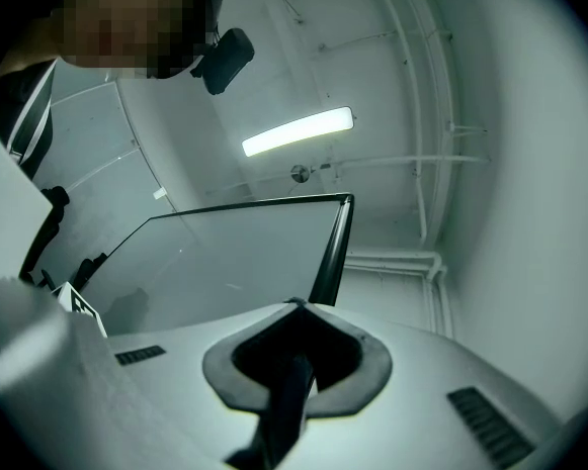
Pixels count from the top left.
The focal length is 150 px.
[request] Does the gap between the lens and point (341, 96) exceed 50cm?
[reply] yes
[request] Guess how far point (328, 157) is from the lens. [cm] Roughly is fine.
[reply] 169
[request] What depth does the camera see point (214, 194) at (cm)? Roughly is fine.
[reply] 226
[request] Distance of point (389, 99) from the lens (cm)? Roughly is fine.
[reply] 106
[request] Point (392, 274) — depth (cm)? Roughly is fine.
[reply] 167
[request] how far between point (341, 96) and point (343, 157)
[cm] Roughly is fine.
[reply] 69
